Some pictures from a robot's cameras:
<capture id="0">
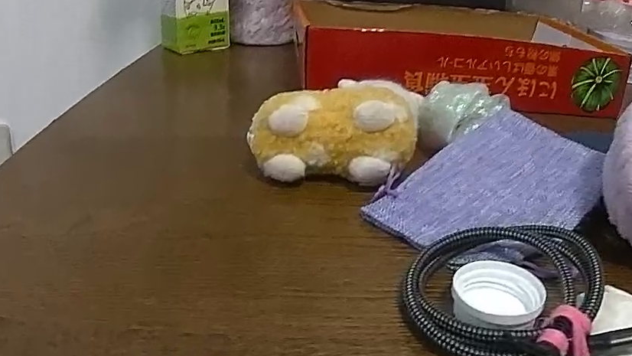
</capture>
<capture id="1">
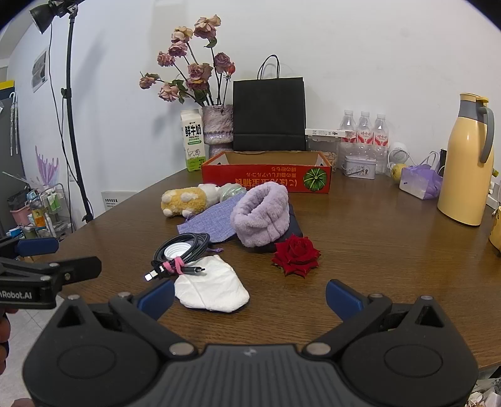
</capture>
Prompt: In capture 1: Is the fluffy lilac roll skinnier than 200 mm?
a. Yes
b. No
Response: a.

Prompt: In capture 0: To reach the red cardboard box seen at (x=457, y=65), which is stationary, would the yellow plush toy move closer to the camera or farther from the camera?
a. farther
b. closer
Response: a.

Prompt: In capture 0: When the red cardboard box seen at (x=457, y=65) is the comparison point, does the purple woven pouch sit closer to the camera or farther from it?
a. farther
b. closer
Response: b.

